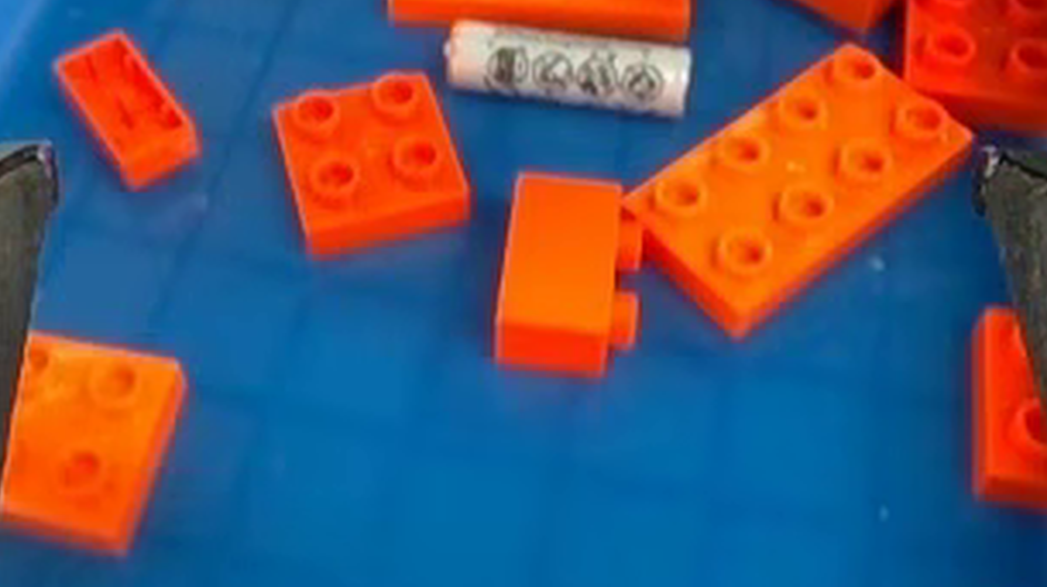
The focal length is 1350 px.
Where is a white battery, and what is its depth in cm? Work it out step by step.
Location: (605, 73)
Edge pixels: (449, 54), (688, 84)
Apparent size = √((688 - 449)² + (84 - 54)²) = 241 px
Actual size ≈ 4.6 cm
Depth = focal length · actual size / apparent size = 1350 · 4.6 / 241 = 25.8 cm
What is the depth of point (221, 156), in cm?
26.1
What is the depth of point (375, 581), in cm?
20.8
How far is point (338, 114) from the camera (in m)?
0.25
